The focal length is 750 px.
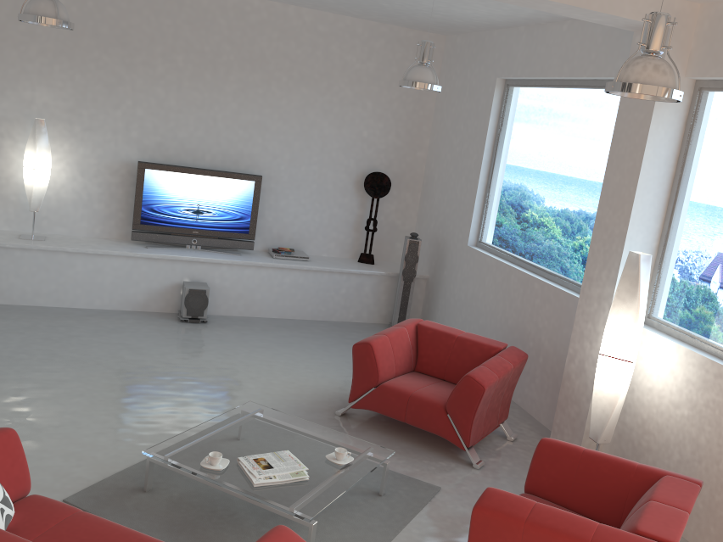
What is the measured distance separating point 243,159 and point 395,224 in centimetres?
208

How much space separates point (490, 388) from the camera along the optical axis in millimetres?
5526

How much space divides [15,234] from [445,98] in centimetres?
505

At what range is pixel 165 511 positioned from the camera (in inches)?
173

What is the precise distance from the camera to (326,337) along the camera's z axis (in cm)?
823

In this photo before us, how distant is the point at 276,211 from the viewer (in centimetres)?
899

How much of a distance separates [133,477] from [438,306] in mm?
4762

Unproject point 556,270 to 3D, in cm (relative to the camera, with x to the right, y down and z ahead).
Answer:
(177, -1, 679)

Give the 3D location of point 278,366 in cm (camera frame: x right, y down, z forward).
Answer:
(-78, 90, 709)

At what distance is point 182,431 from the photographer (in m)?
5.46

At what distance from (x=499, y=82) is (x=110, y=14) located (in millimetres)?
4146

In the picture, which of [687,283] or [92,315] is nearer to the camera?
[687,283]

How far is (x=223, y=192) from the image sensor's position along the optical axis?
8503 mm

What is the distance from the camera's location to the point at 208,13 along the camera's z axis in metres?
8.23

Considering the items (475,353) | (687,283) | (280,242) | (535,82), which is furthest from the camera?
(280,242)

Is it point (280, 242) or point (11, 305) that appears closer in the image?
point (11, 305)

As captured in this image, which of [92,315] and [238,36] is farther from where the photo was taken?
[238,36]

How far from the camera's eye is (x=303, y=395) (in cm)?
646

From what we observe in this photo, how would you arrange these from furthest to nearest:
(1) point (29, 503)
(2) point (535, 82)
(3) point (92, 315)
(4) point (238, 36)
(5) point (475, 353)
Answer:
(4) point (238, 36) > (3) point (92, 315) > (2) point (535, 82) > (5) point (475, 353) > (1) point (29, 503)

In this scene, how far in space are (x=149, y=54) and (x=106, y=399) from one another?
408cm

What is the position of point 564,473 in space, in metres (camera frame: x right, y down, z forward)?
(1.18, 1.18, 4.37)

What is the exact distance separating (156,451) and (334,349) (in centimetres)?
348

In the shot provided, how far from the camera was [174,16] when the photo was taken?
8135 mm
